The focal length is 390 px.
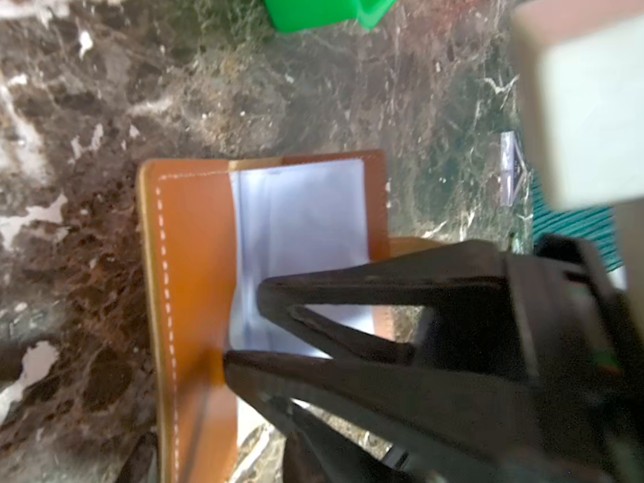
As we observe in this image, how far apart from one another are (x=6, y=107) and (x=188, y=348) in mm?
76

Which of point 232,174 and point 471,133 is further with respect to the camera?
point 471,133

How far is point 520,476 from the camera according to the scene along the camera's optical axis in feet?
0.285

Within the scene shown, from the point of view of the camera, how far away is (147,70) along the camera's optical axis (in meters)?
0.114

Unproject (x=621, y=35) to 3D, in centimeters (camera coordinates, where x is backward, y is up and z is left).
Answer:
(-6.4, 2.6, -3.8)

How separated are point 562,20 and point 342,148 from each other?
147mm

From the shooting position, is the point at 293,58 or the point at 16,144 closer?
the point at 16,144

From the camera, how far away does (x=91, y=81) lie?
9.9cm

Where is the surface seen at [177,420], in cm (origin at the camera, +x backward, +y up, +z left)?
(-9.3, -4.2, 3.6)

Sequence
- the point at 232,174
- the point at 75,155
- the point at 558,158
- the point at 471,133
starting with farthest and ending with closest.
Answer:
the point at 471,133, the point at 232,174, the point at 75,155, the point at 558,158

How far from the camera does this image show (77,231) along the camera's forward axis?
0.319ft

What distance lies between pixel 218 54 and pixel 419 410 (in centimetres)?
12.4

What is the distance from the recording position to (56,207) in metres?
0.092

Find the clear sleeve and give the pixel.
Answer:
[300, 220]

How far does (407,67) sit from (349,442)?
225 millimetres

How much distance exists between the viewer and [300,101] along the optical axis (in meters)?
0.181

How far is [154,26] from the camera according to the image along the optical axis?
115 mm

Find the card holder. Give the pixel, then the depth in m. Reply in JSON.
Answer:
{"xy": [192, 267], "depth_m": 0.105}

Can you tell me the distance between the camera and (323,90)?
7.72 inches
